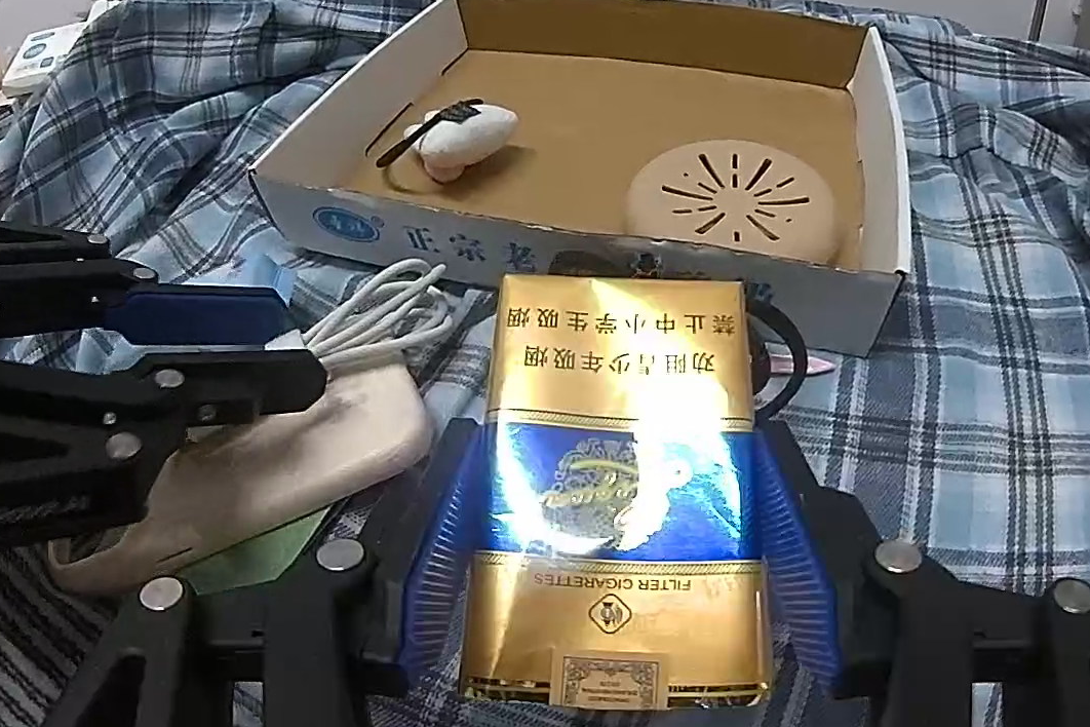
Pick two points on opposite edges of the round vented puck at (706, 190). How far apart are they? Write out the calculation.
Actual size ≈ 7.7 cm
Endpoints: (633, 179), (836, 211)
Size in pixels = √((836 − 633)² + (211 − 179)²) = 206 px
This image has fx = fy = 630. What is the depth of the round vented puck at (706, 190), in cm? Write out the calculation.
Distance from the camera = focal length × actual size / size in pixels = 630 × 7.7 / 206 = 23.5 cm
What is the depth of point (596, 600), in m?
0.097
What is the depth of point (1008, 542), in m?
0.143
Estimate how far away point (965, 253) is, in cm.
22.6
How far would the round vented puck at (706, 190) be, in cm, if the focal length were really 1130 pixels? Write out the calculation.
Distance from the camera = focal length × actual size / size in pixels = 1130 × 7.7 / 206 = 42.2 cm
